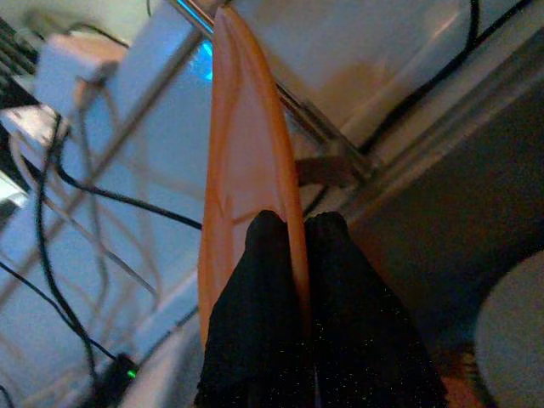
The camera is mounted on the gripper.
Query: Quick one: depth of the point at (314, 159)?
a) 28 centimeters
b) 48 centimeters
c) 16 centimeters
d) 9 centimeters
Result: a)
Query: I need to know which of the point at (431, 375) and the point at (119, 108) is farther from the camera.
a) the point at (119, 108)
b) the point at (431, 375)
Result: a)
Query: Now determine: the point at (120, 351) or the point at (254, 236), which is farther from the camera?
a) the point at (254, 236)
b) the point at (120, 351)
Result: b)
Query: How far off is the point at (330, 280) from whoever took this picture?
a) 3 centimeters
b) 7 centimeters
Result: b)
Query: Not the pixel distance, the real one: how far is the point at (298, 257) from the point at (120, 351)?
a) 49 centimeters
b) 95 centimeters
Result: a)
